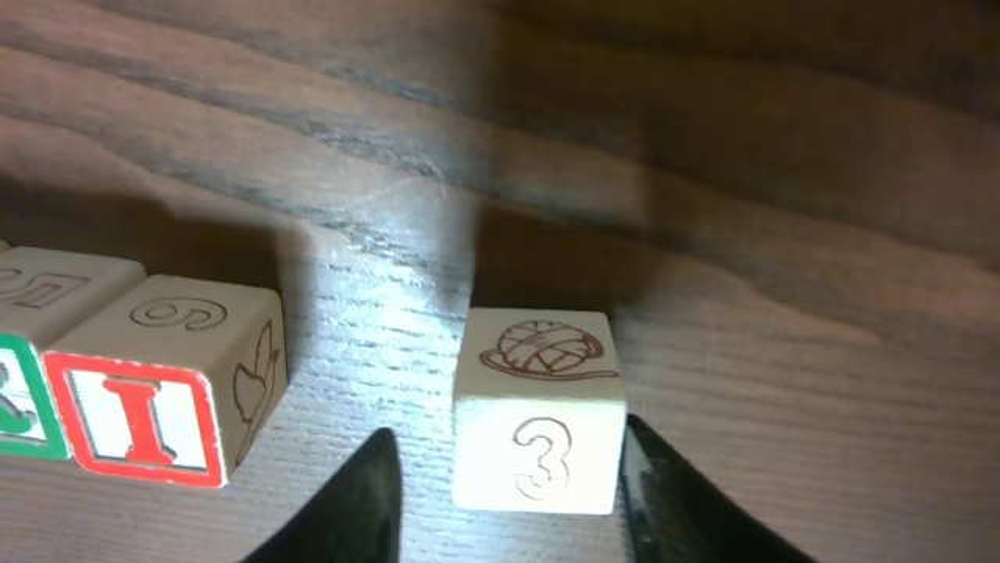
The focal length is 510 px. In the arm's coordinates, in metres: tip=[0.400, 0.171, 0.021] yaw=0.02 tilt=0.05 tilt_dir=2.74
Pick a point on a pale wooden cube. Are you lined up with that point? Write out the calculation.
Pale wooden cube: at (57, 283)
Going straight down, the gripper lands at: (494, 465)
Offset right in the image ~ -0.088 m
Offset up in the image ~ 0.029 m
Image right, in the arm's axes = (cos(yaw), sin(yaw)) = (cos(0.02), sin(0.02)) = (1.000, 0.020)
Image up, in the arm's axes = (-sin(yaw), cos(yaw)) = (-0.020, 1.000)
Move = offset right * image right + offset up * image up = -0.088 * (1.000, 0.020) + 0.029 * (-0.020, 1.000) = (-0.089, 0.027) m
Target = tip + move = (0.400, 0.171) + (-0.089, 0.027) = (0.311, 0.198) m
Distance to move = sqrt((-0.089)**2 + 0.027**2) = 0.093 m
Lined up (within 0.02 m)? 0.093 >= 0.02, so no
